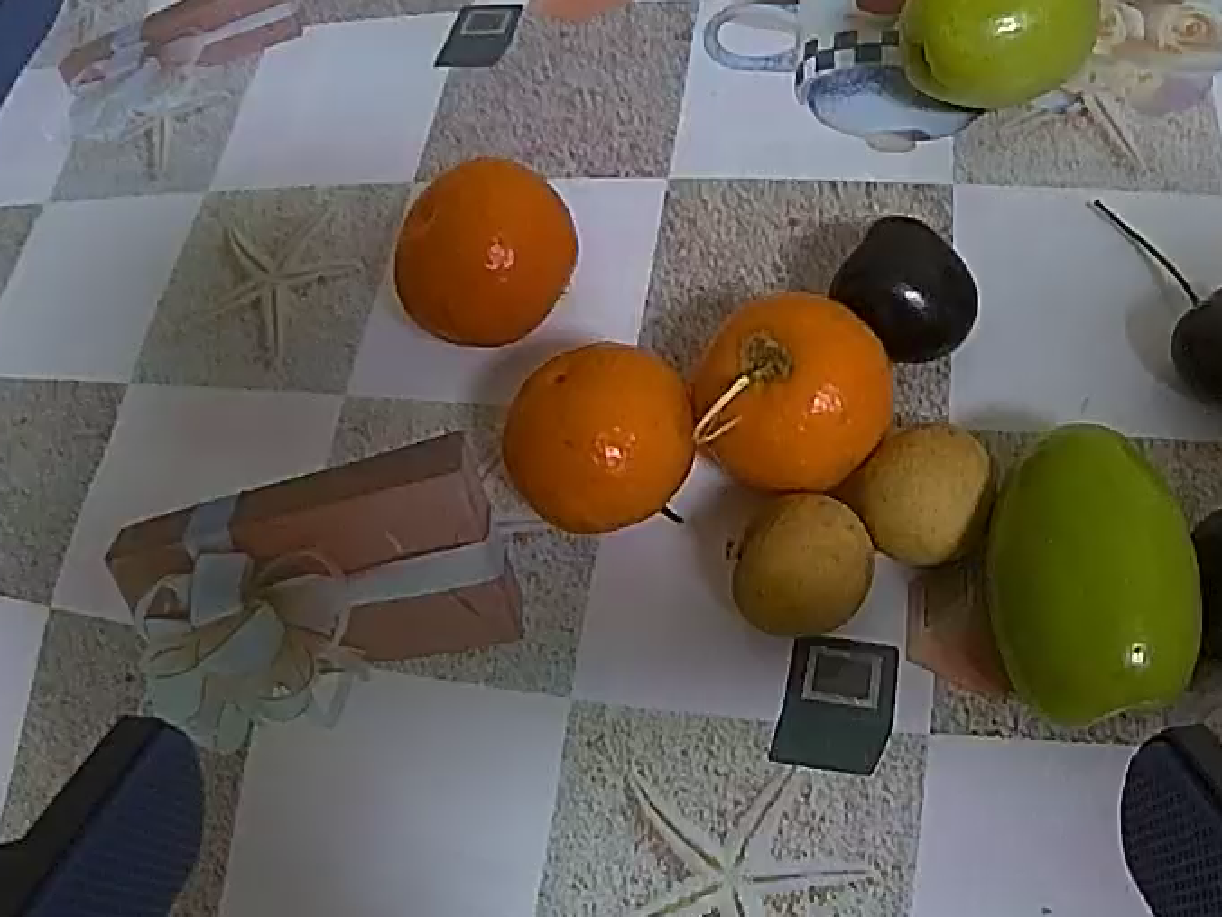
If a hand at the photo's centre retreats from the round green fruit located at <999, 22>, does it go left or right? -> left
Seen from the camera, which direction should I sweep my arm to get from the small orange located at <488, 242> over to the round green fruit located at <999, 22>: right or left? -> right
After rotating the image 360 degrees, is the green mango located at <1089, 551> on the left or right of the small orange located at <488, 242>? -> right
